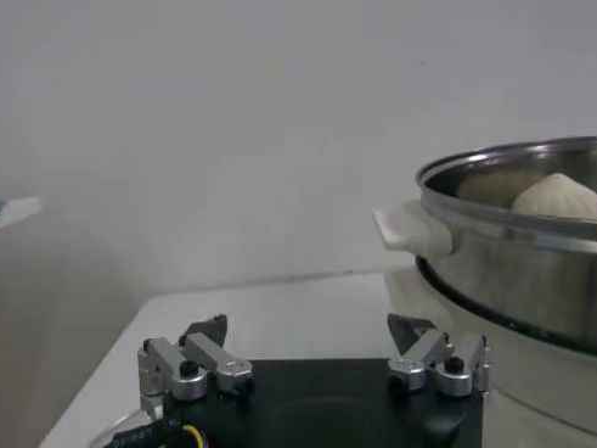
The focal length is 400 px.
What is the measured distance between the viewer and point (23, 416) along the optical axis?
779 millimetres

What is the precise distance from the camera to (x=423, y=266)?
1.070ft

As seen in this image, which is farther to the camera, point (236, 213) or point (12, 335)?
point (12, 335)

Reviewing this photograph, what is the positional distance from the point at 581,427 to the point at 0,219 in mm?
589

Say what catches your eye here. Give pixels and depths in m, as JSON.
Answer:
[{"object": "baozi", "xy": [558, 195], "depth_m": 0.355}]

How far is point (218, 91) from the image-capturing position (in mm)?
598

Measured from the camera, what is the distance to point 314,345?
1.659 feet

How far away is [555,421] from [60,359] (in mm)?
799

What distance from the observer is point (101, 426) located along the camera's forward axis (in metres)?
0.409

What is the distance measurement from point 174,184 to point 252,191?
12.6 centimetres

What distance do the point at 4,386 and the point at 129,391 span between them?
1.636ft

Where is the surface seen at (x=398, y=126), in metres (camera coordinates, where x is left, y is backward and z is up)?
(-0.152, -0.618, 0.150)

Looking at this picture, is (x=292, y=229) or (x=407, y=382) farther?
(x=292, y=229)

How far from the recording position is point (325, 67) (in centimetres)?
58.9

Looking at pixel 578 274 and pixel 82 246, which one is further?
pixel 82 246

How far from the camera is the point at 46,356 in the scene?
736 mm

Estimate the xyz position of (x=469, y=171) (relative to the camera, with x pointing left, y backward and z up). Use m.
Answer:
(-0.170, -0.401, 0.052)

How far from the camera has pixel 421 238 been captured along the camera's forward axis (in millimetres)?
276
